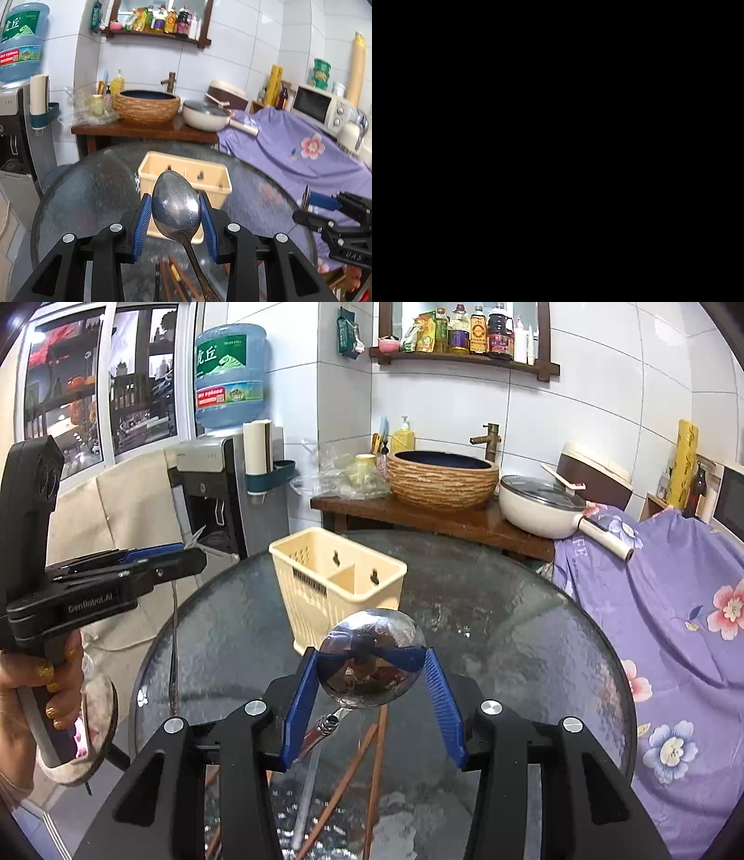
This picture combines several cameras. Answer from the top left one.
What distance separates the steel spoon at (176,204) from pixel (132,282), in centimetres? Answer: 22 cm.
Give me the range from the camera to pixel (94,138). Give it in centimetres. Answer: 75 cm.
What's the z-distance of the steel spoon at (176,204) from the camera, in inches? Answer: 4 in.
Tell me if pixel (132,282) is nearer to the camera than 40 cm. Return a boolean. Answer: True
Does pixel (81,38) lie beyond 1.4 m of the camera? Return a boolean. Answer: False
